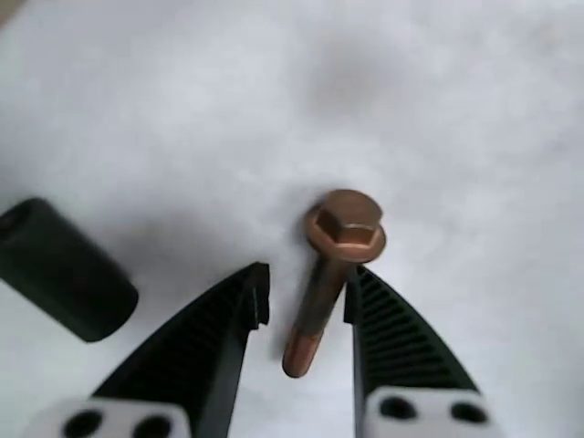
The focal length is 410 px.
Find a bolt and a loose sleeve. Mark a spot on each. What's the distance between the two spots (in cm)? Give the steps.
Bolt: pixel (346, 224), depth ≈ 10.4 cm
Loose sleeve: pixel (64, 268), depth ≈ 10.0 cm
Gap across the image ≈ 6.9 cm
Depth gap = 10.4 − 10.0 = 0.4 cm
Total distance = √(gap across the image² + depth gap²) = √(6.9² + 0.4²) = 6.9 cm
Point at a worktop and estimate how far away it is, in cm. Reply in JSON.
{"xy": [438, 109], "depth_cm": 10.3}
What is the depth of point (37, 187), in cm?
10.6
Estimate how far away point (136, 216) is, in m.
0.114
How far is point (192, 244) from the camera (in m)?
0.121
